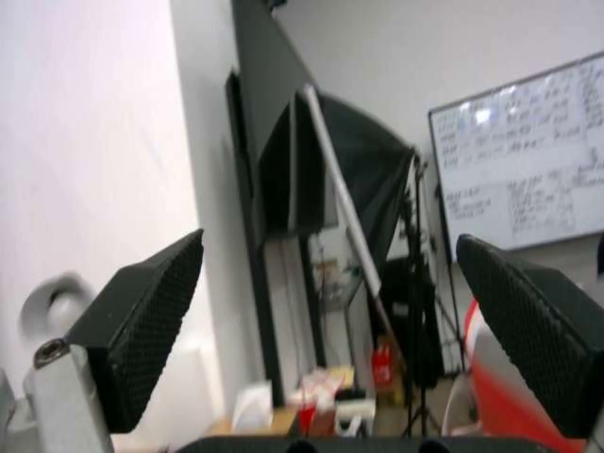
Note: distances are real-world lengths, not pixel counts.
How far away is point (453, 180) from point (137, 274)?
2557 mm

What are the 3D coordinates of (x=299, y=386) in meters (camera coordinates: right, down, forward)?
(-0.008, 0.470, 1.221)

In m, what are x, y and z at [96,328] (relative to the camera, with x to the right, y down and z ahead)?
(-0.049, 0.018, 0.073)

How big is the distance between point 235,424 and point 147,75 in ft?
2.557

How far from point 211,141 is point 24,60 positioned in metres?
0.659

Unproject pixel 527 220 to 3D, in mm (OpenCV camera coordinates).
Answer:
(1651, -53, 2212)

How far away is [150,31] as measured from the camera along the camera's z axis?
89.6cm

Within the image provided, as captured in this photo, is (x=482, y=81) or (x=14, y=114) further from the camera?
(x=482, y=81)

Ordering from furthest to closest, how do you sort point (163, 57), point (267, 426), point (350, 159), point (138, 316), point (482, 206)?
point (482, 206) → point (350, 159) → point (163, 57) → point (267, 426) → point (138, 316)

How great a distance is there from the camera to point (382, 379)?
2.231m

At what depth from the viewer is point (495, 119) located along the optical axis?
7.301ft

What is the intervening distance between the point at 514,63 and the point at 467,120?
1.693 ft

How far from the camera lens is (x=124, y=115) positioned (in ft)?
3.027

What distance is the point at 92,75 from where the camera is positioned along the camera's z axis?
3.101ft

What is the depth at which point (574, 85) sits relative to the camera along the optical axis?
2086 millimetres

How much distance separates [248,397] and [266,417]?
0.056 m

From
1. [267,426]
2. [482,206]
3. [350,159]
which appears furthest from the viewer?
[482,206]

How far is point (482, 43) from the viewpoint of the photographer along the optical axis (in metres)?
2.386

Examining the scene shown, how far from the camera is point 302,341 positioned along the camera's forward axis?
129.7 cm

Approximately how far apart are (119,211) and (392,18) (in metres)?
2.525

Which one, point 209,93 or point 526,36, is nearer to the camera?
point 209,93

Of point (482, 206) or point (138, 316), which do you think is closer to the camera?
point (138, 316)

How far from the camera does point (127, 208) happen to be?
928mm
